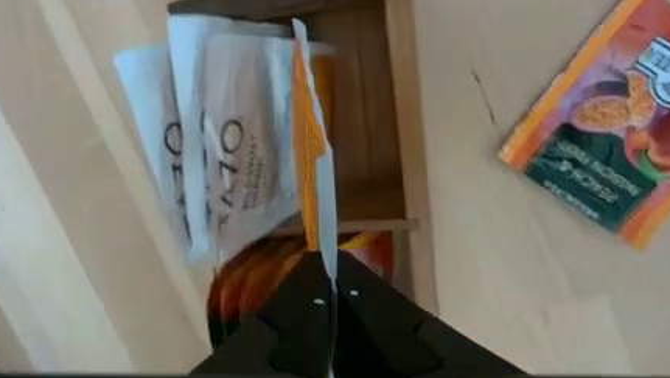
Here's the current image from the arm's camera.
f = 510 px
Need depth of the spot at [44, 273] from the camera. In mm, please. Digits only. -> 259
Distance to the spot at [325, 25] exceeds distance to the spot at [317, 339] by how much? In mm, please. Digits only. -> 135
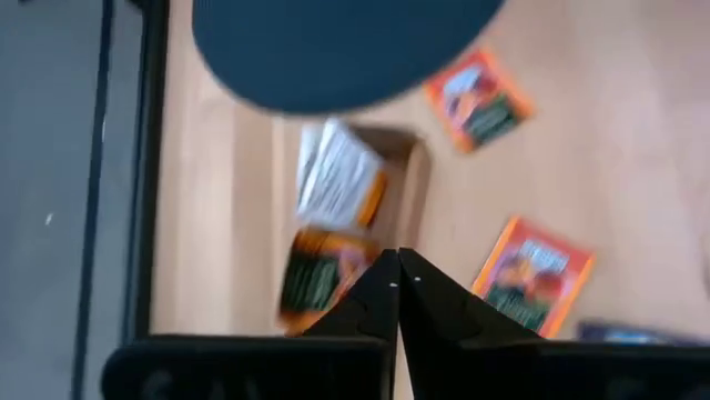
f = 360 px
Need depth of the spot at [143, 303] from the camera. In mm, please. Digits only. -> 365
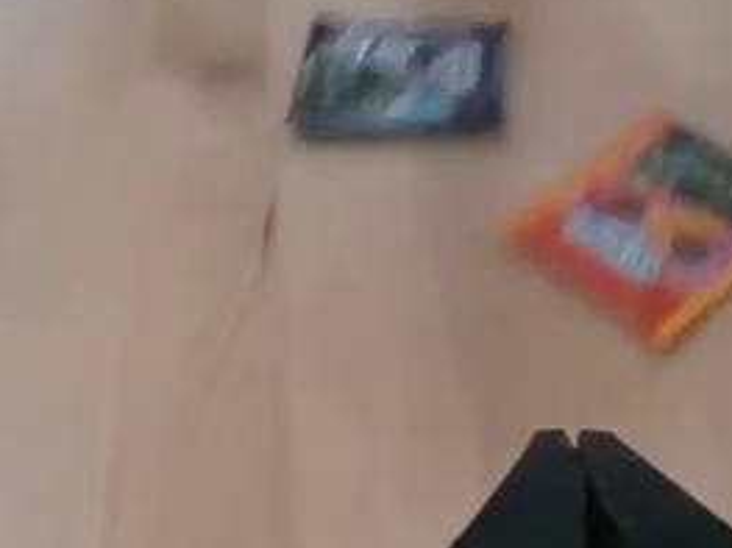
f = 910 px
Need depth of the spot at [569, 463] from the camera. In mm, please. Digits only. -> 96
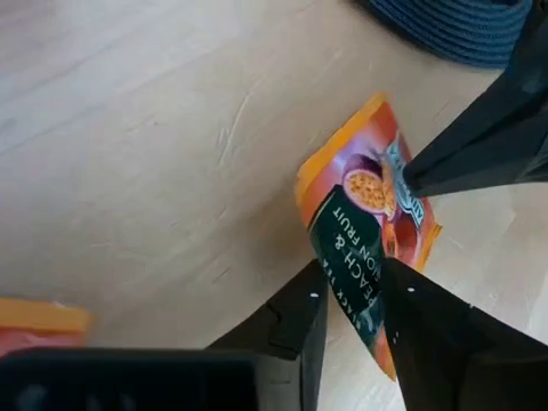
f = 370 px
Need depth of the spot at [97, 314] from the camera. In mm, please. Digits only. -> 85
